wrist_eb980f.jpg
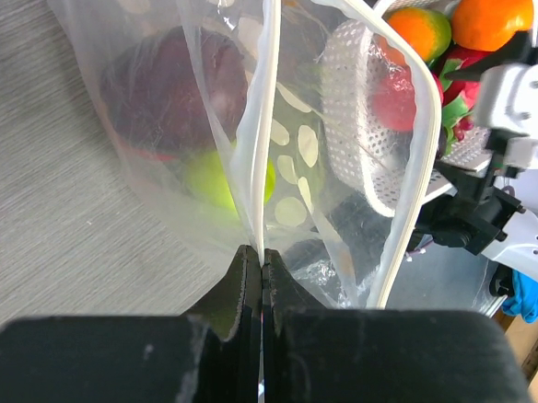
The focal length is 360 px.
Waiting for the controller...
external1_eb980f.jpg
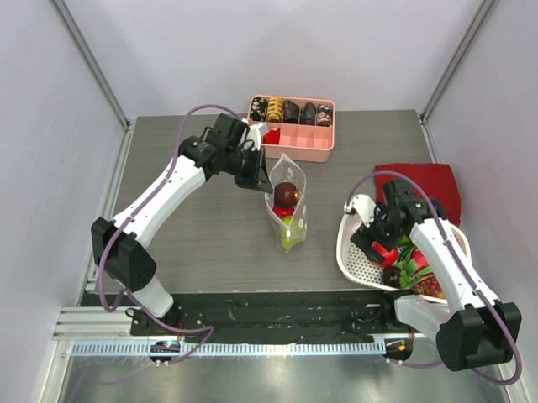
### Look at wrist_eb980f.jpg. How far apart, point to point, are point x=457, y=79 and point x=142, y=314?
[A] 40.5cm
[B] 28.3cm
A

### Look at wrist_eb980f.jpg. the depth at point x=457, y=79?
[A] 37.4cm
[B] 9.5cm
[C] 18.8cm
A

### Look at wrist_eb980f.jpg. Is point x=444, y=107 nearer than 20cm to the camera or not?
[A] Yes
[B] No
B

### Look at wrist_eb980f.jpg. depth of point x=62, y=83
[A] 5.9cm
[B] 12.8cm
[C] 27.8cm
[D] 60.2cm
C

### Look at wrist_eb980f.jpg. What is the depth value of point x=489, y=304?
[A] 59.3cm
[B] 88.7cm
B

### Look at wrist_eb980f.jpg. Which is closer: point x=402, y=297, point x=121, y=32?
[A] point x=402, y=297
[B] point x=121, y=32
B

